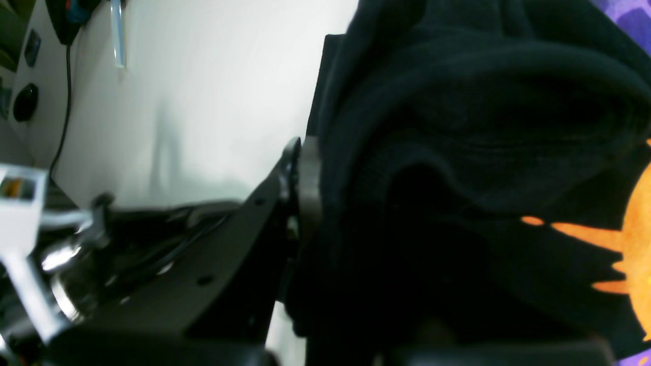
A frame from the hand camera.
Q1. The spot at (205, 135) is how far from the camera in inches? No need to be exact.
A1. 12 inches or so.

Q2. How far back is the spot at (113, 169) relative to the spot at (302, 90), as seen by the camera in inches? No need to be exact.
A2. The spot at (113, 169) sits 6 inches further back.

Q3. Given the spot at (181, 286) and the spot at (247, 181), return the one closer to the camera.
A3. Pretty sure it's the spot at (181, 286).

Q4. What's the distance between the spot at (302, 90) and the spot at (113, 169) in inches? No need to be exact.
A4. Looks like 13 inches.

Q5. Is the spot at (244, 96) less than 20 inches from the camera?
A5. Yes.

Q6. how far is the spot at (131, 149) from the spot at (244, 96) in real life
Use inches. No need to be exact.
A6. approx 8 inches

